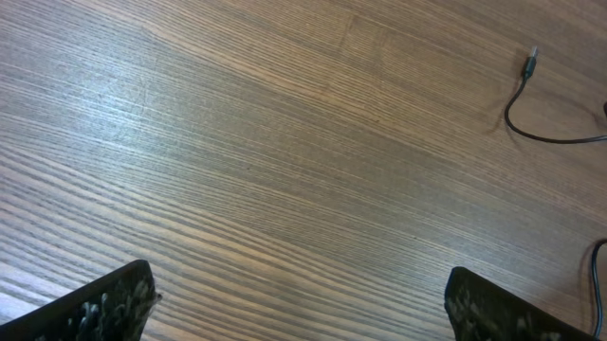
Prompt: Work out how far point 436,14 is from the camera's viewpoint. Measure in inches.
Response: 12.3 in.

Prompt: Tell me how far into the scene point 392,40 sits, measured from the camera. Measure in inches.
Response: 11.8 in.

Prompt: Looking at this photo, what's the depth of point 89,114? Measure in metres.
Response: 0.241 m.

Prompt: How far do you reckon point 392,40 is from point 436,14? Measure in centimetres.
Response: 6.1 cm.

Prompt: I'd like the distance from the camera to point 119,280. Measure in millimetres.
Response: 78 mm.

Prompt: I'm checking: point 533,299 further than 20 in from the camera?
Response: Nope.

